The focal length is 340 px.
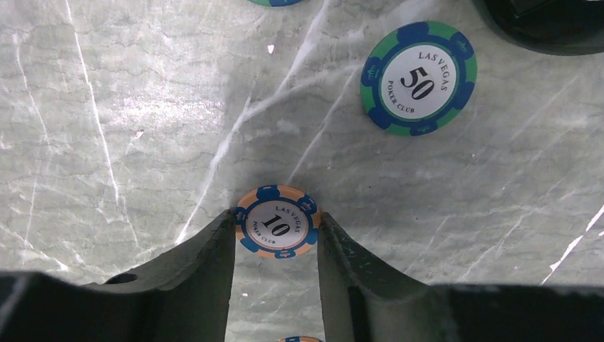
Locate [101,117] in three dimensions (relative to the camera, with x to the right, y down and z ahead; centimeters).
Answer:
(-7.7, -2.1, 12.6)

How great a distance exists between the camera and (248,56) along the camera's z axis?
116 mm

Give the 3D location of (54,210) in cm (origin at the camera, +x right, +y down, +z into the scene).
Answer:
(-11.3, 1.8, 14.8)

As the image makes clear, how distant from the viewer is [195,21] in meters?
0.110

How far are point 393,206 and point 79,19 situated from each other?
138 mm

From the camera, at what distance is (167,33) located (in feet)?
0.367

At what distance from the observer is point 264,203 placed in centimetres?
14.2

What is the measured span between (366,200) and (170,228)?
0.090 meters

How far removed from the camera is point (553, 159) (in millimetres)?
138

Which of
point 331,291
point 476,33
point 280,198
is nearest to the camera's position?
point 331,291

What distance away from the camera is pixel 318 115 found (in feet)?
0.417

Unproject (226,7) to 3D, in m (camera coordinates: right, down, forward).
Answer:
(-0.025, -0.053, 0.108)

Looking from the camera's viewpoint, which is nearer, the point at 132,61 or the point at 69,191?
the point at 132,61

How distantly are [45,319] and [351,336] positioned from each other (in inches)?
1.80

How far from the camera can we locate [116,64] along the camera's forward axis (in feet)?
0.383

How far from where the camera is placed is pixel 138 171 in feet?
0.453

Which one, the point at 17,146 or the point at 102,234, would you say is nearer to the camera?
the point at 17,146

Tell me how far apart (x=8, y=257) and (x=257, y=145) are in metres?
0.144

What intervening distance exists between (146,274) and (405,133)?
10.1 centimetres

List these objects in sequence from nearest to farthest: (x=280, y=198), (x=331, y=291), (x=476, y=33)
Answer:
(x=331, y=291) → (x=476, y=33) → (x=280, y=198)

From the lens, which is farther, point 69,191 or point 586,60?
point 69,191

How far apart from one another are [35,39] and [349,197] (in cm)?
13.0

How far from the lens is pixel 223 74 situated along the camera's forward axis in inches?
4.70
